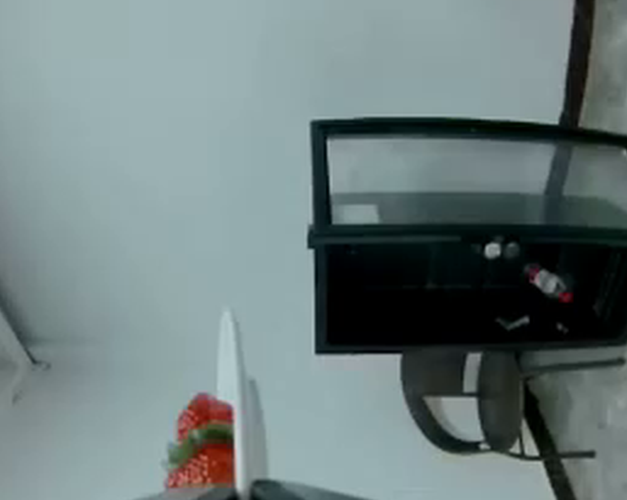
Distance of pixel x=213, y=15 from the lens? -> 1094mm
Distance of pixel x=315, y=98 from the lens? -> 1243mm
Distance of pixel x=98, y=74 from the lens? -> 1138mm
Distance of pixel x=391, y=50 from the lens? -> 1175mm
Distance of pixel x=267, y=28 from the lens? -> 1126mm
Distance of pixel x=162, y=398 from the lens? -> 1566mm
